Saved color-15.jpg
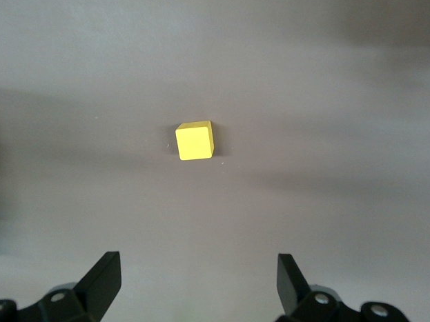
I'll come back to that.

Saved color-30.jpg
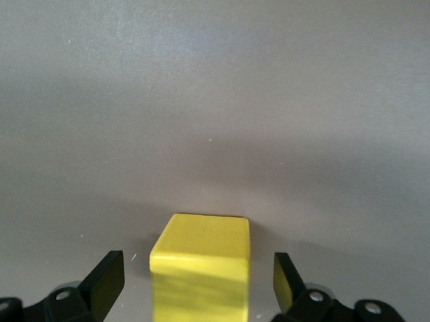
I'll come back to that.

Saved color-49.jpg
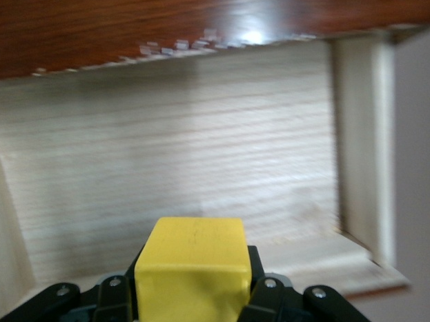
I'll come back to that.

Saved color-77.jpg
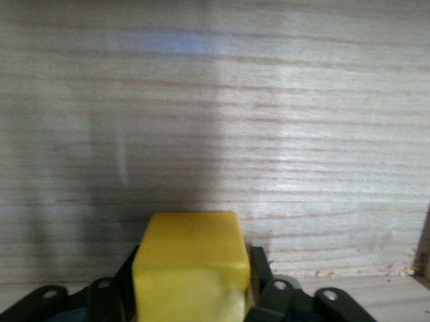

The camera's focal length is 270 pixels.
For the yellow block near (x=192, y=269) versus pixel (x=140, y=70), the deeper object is pixel (x=140, y=70).
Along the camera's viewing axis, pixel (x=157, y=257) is 11.4 cm out.
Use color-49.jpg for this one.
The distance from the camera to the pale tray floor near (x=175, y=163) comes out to 23.6 cm.
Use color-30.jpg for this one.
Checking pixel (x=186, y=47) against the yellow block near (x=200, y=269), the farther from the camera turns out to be pixel (x=186, y=47).
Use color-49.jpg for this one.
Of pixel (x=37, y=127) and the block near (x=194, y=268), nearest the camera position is the block near (x=194, y=268).
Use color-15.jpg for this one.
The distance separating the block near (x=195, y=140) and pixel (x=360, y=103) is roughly 26.3 cm.
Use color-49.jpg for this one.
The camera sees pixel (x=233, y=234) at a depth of 14.0 cm.
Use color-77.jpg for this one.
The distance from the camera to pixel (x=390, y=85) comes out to 14.0 cm.
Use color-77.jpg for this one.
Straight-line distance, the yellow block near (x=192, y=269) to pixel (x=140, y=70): 9.6 cm.
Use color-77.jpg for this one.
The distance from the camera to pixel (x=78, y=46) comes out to 12.7 cm.
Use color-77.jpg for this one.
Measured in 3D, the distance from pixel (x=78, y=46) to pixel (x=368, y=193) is 17.4 cm.
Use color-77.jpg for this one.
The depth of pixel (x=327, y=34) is 13.2 cm.
